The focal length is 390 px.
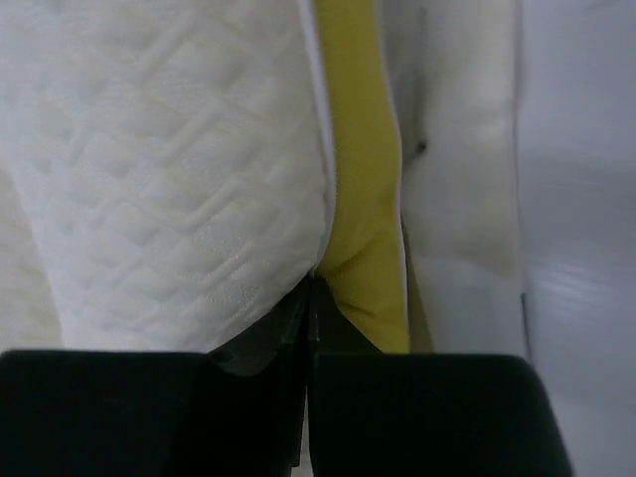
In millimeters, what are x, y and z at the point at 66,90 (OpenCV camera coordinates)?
(-77, -43, 114)

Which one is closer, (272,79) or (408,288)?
(272,79)

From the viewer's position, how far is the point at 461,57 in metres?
0.13

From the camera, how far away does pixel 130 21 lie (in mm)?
101

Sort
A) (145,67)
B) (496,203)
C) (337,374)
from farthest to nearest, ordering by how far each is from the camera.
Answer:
(496,203), (145,67), (337,374)

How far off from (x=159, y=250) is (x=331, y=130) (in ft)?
0.21

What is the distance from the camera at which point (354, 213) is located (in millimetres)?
131

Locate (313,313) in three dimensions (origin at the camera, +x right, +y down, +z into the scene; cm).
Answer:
(-0.3, 2.1, 10.4)

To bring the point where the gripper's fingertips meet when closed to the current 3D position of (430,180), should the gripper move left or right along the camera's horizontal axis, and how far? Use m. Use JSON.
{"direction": "right", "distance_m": 0.047}

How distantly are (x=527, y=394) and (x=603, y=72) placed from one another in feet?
0.43

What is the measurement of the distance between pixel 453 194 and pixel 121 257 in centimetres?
12.2

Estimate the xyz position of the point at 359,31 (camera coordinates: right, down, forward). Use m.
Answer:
(0.010, -0.061, 0.116)

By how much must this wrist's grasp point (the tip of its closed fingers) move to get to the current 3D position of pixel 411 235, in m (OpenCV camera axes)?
(0.042, -0.019, 0.015)

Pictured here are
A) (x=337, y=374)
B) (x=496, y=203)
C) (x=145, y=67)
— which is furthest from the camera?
(x=496, y=203)

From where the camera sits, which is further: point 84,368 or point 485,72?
point 485,72

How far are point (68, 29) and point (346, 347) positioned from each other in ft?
0.37

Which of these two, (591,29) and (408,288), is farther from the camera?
(408,288)

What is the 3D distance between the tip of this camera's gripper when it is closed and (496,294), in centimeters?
8.0

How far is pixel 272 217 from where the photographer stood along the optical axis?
0.12 meters

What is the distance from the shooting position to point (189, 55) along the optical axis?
10.3 centimetres

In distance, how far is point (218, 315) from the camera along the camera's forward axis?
0.416ft

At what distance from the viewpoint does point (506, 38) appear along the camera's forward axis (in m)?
0.12

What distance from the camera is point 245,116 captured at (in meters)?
0.11

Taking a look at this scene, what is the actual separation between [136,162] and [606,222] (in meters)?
0.16

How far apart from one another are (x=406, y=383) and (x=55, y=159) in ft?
0.45

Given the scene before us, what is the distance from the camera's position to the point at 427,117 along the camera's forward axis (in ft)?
0.47

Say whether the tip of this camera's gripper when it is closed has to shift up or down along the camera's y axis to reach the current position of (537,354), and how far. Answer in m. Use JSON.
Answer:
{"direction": "down", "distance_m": 0.034}
